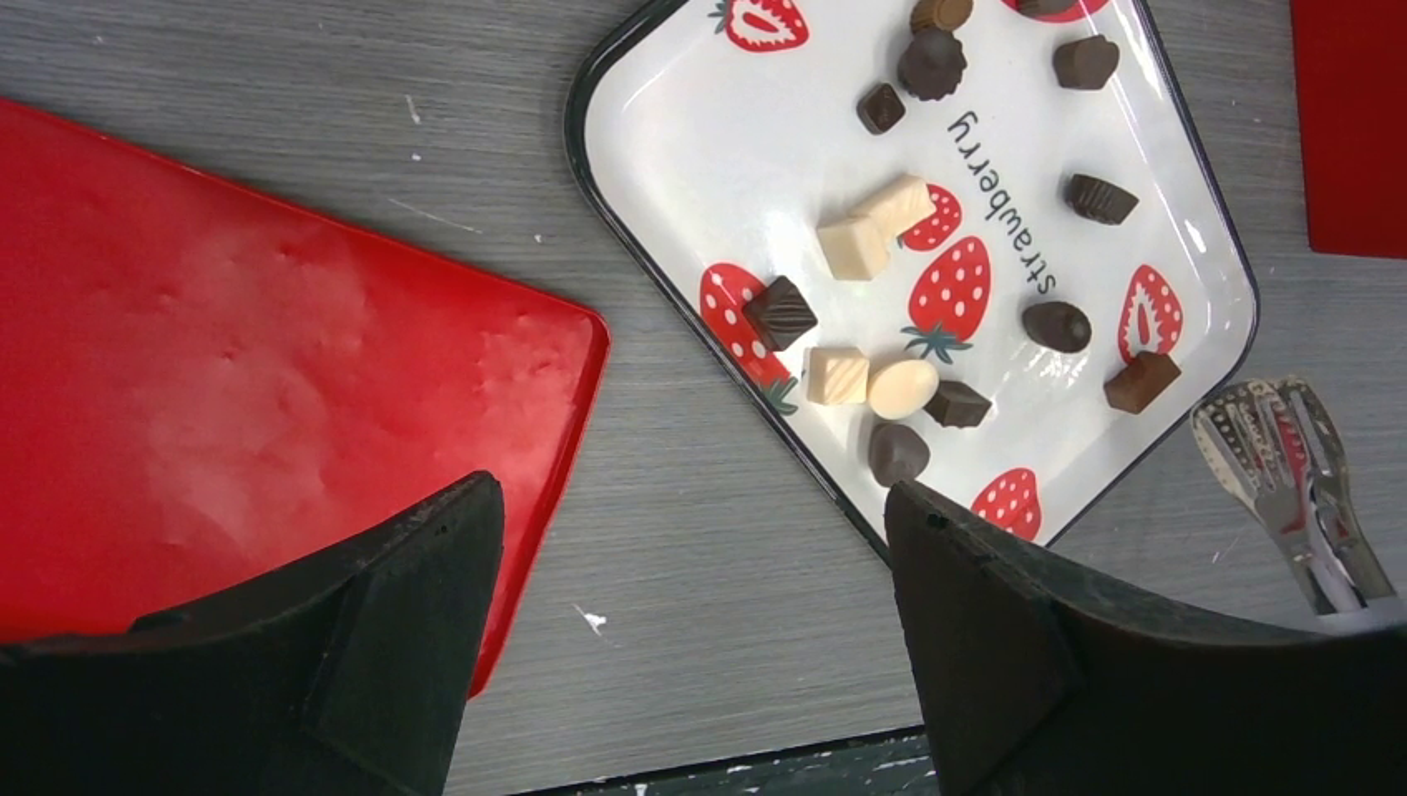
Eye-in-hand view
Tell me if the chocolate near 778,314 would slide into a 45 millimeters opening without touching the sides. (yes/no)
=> yes
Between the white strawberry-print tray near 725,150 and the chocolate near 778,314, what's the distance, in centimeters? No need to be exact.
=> about 8 centimeters
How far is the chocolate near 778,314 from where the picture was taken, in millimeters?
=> about 328 millimeters
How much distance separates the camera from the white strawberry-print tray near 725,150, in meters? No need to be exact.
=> about 0.31 meters
